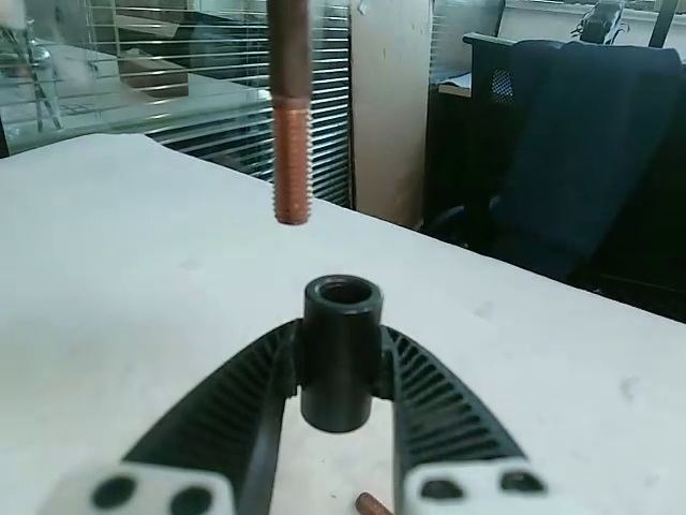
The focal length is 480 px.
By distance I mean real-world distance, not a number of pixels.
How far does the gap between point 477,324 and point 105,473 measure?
354 mm

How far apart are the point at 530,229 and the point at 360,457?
15.64 inches

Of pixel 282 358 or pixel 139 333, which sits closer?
pixel 282 358

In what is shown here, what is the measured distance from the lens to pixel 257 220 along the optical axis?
0.532m

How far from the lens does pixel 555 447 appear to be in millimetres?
292

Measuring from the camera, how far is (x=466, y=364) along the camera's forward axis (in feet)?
1.153

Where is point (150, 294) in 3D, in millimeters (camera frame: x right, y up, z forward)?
(-159, -29, 381)

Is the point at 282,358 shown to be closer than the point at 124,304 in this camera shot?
Yes

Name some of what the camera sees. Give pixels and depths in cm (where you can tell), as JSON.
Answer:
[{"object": "upright black sleeve", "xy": [341, 355], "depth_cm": 11.7}, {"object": "copper bolt", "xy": [291, 129]}]

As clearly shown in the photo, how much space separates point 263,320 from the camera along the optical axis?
0.367 meters

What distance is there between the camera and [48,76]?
0.790 metres

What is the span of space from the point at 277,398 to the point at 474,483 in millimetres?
48

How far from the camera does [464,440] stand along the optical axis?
0.088 m

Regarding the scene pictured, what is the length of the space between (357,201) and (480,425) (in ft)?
5.123

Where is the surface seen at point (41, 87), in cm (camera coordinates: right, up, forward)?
(-50.3, 27.5, 78.1)

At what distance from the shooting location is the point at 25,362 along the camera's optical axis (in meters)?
0.302

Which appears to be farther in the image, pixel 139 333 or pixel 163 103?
pixel 163 103

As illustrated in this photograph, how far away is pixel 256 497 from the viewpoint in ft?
0.278
